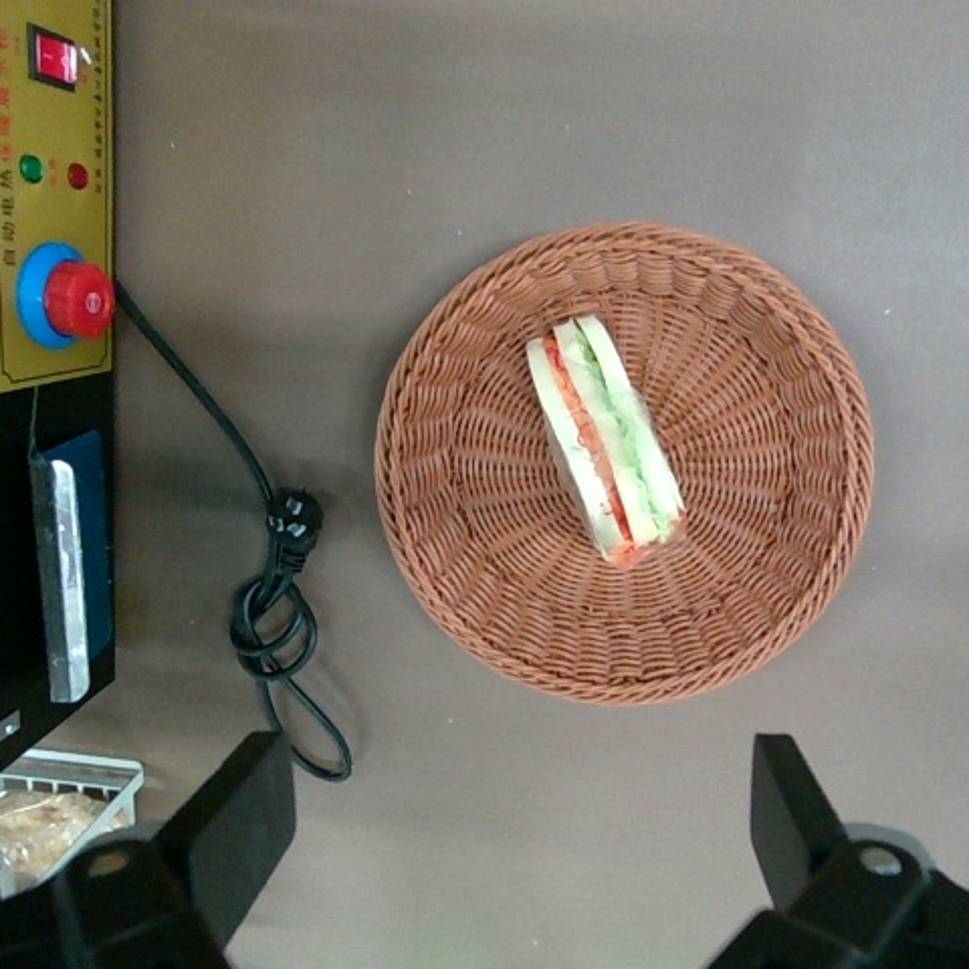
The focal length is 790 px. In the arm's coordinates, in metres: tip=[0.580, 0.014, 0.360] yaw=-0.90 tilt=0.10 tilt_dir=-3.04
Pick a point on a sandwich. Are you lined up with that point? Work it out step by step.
Sandwich: pixel (606, 437)
Where the gripper would land: (587, 473)
Error right in the picture ≈ 0.009 m
Error up in the picture ≈ 0.017 m
Picture right, in the arm's axes = (cos(yaw), sin(yaw)) = (cos(-0.90), sin(-0.90)) = (0.622, -0.783)
Picture up, in the arm's axes = (-sin(yaw), cos(yaw)) = (0.783, 0.622)
Move = error right × picture right + error up × picture up = 0.009 × (0.622, -0.783) + 0.017 × (0.783, 0.622) = (0.019, 0.004) m
New position = tip + move = (0.580, 0.014) + (0.019, 0.004) = (0.599, 0.018) m
Length of the move = √(0.019² + 0.004²) = 0.019 m
Lined up (within 0.02 m)? 0.019 < 0.02, so yes
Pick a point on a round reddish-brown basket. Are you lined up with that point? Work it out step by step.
Round reddish-brown basket: pixel (443, 525)
Where the gripper would land: (587, 473)
Error right in the picture ≈ -0.098 m
Error up in the picture ≈ -0.054 m
Picture right, in the arm's axes = (cos(yaw), sin(yaw)) = (cos(-0.90), sin(-0.90)) = (0.622, -0.783)
Picture up, in the arm's axes = (-sin(yaw), cos(yaw)) = (0.783, 0.622)
Move = error right × picture right + error up × picture up = -0.098 × (0.622, -0.783) + (-0.054) × (0.783, 0.622) = (-0.103, 0.043) m
New position = tip + move = (0.580, 0.014) + (-0.103, 0.043) = (0.477, 0.057) m
Length of the move = √((-0.103)² + 0.043²) = 0.112 m
Lined up (within 0.02 m)? 0.112 ≥ 0.02, so no
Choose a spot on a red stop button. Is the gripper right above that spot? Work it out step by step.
Red stop button: pixel (75, 303)
Where the gripper would land: (587, 473)
Error right in the picture ≈ -0.283 m
Error up in the picture ≈ 0.088 m
Picture right, in the arm's axes = (cos(yaw), sin(yaw)) = (cos(-0.90), sin(-0.90)) = (0.622, -0.783)
Picture up, in the arm's axes = (-sin(yaw), cos(yaw)) = (0.783, 0.622)
Move = error right × picture right + error up × picture up = -0.283 × (0.622, -0.783) + 0.088 × (0.783, 0.622) = (-0.107, 0.276) m
New position = tip + move = (0.580, 0.014) + (-0.107, 0.276) = (0.473, 0.290) m
Length of the move = √((-0.107)² + 0.276²) = 0.296 m
Lined up (within 0.02 m)? 0.296 ≥ 0.02, so no
